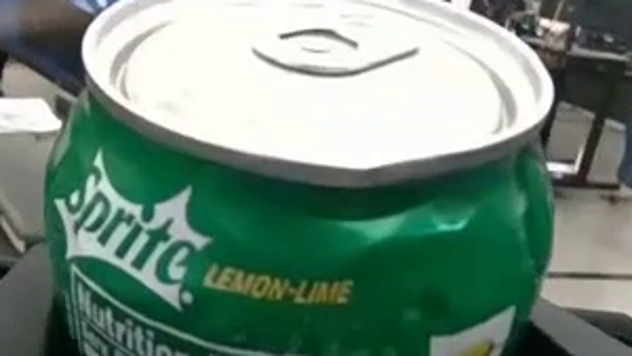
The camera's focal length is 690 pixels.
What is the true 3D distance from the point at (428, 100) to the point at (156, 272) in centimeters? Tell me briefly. About 3.5 centimetres apart.
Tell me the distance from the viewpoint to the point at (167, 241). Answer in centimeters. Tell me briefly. The depth is 6.4 centimetres.
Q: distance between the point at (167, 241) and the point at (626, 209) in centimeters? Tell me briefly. About 471.8 centimetres.
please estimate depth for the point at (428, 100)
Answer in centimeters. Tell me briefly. It's about 7.6 centimetres away.
